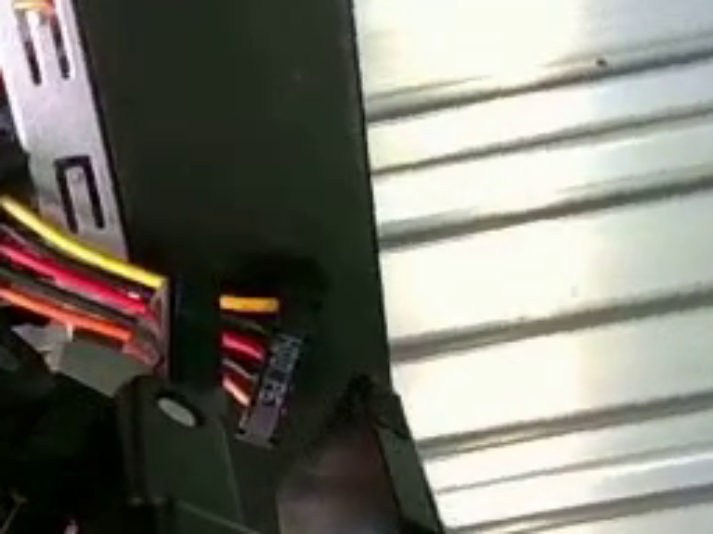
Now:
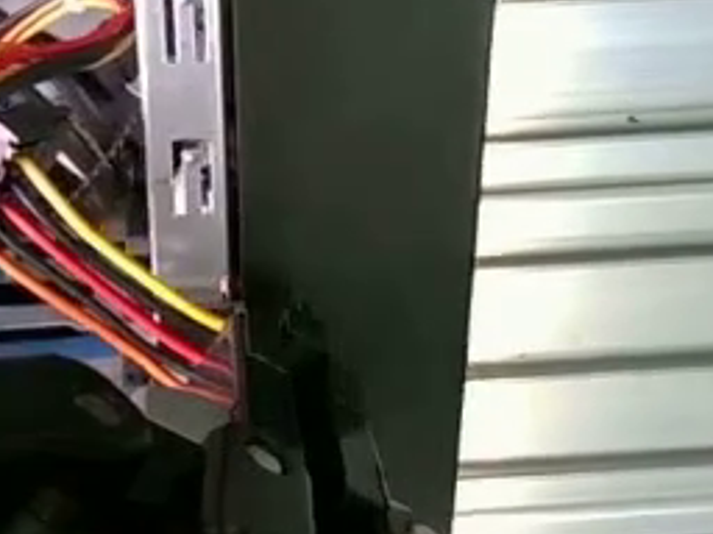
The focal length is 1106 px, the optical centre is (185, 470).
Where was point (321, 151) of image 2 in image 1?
[201, 153]
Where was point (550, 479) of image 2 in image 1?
[570, 440]
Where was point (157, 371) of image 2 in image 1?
hidden
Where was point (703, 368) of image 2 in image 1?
out of view
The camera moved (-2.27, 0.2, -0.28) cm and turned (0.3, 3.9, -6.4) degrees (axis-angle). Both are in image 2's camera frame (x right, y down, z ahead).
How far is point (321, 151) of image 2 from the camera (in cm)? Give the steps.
In image 1: (201, 153)
Lens distortion: small
Corrected for the turn = (201, 153) rotated by (-0.3, -3.9, 6.4) degrees = (161, 159)
Shift in x = 161 - 321 = -160 px
Pixels from centre = 161 - 185 = -24 px
Depth = (focal length * move right - pixels from centre * move ahead) / shift = (1106 * (-2.27) - (-24) * (-0.28)) / (-160) = (-2510.62 - 6.72) / (-160) = -2517.34 / (-160) = 15.7 cm
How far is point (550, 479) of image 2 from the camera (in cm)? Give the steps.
In image 1: (570, 440)
Lens distortion: small
Corrected for the turn = (570, 440) rotated by (-0.3, -3.9, 6.4) degrees = (488, 484)
Shift in x = 488 - 550 = -62 px
Pixels from centre = 488 - 185 = 303 px
Depth = (focal length * move right - pixels from centre * move ahead) / shift = (1106 * (-2.27) - 303 * (-0.28)) / (-62) = (-2510.62 - (-84.84)) / (-62) = -2425.78 / (-62) = 39.1 cm
